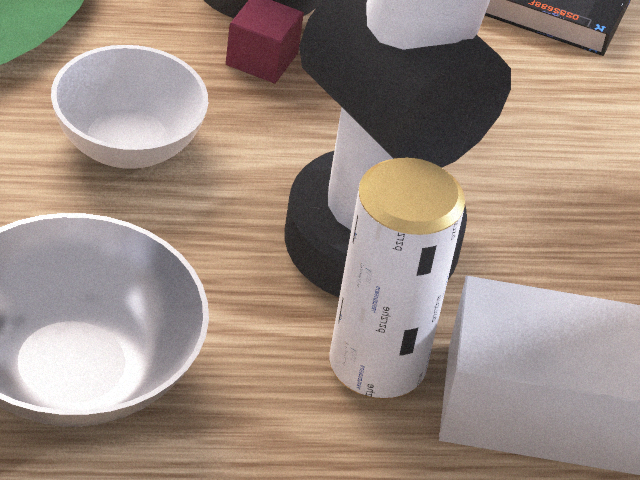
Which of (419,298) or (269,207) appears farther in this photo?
(269,207)

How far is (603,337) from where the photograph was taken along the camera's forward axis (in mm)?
1020

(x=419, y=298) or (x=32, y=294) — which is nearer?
(x=419, y=298)

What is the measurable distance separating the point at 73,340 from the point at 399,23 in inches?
9.59

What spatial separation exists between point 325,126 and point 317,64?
0.17m

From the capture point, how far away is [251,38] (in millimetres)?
1200

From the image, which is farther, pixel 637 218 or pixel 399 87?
pixel 637 218

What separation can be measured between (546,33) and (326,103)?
0.549ft

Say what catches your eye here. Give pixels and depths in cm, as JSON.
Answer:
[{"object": "cube", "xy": [264, 39], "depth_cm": 119.6}, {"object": "bowl", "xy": [129, 104], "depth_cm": 118.0}]

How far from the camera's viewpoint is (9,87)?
118.8 centimetres

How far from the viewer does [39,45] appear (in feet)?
3.99

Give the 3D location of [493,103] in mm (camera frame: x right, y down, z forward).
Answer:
(91, -71, 1028)

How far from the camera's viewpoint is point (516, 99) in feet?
4.04

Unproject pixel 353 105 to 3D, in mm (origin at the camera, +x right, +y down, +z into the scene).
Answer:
(17, -69, 1016)

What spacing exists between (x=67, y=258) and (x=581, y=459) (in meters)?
0.29

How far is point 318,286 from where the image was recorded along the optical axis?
43.12 inches

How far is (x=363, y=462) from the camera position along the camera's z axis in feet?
3.34

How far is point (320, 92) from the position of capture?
1216 mm
